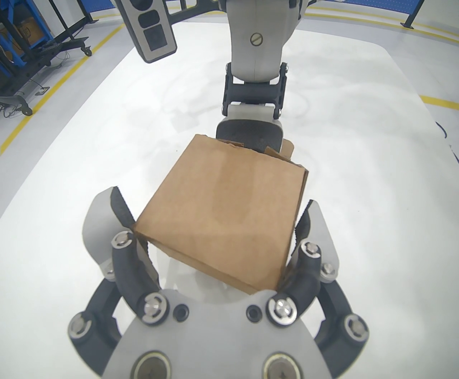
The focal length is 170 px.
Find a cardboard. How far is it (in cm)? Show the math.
Position in the image: (223, 211)
Endpoints: (170, 170), (293, 229)
Apparent size = √((293 - 170)² + (229 - 170)²) = 136 px
True size ≈ 8.1 cm
Depth = focal length · true size / apparent size = 170 · 8.1 / 136 = 10.1 cm
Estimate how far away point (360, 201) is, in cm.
18.4
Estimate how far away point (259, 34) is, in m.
0.110
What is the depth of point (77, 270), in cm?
15.6
